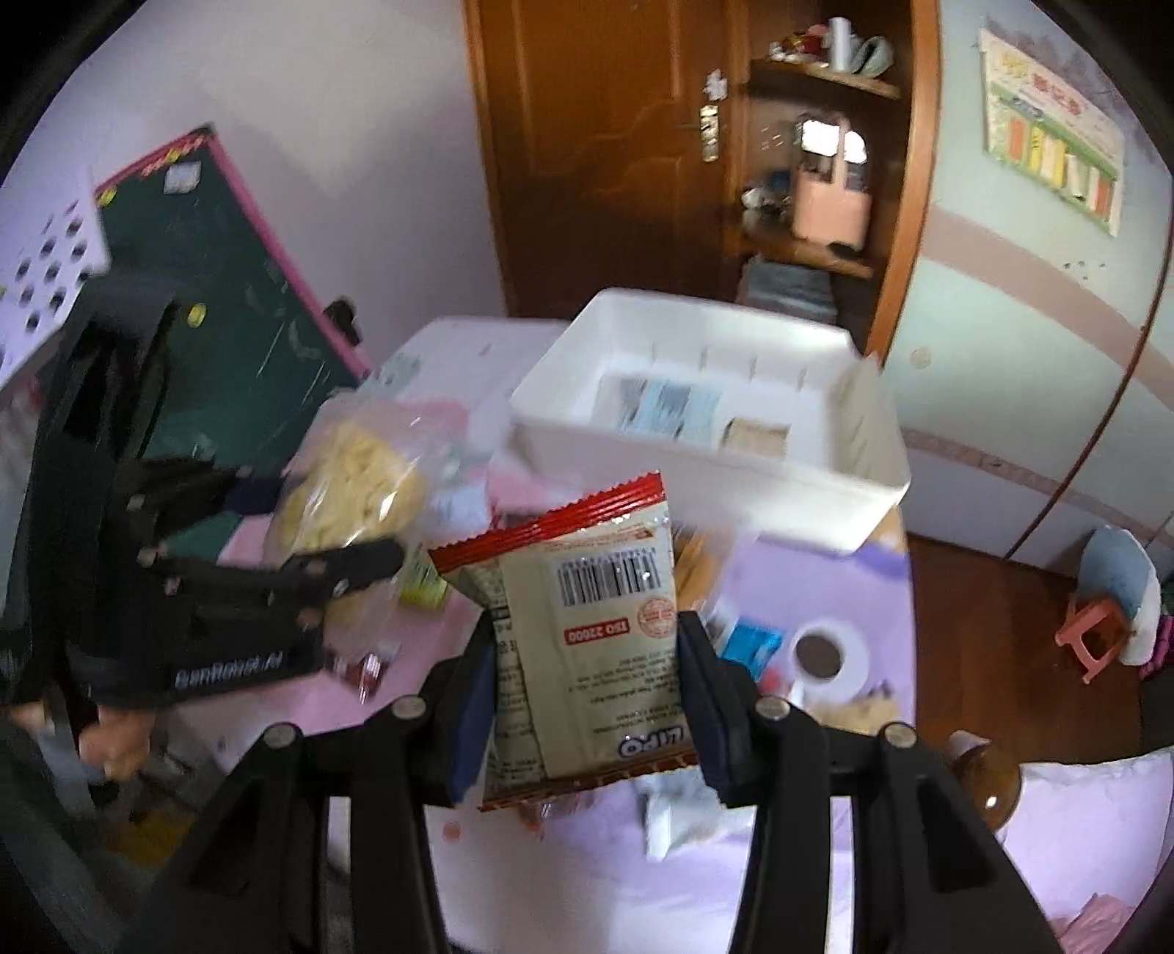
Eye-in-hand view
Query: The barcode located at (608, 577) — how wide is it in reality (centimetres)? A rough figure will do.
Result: 1 centimetre
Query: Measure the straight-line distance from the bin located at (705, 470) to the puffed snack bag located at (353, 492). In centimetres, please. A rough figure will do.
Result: 23 centimetres
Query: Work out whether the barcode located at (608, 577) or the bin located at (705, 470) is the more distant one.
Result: the bin
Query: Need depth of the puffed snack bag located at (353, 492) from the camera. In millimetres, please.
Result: 164 millimetres
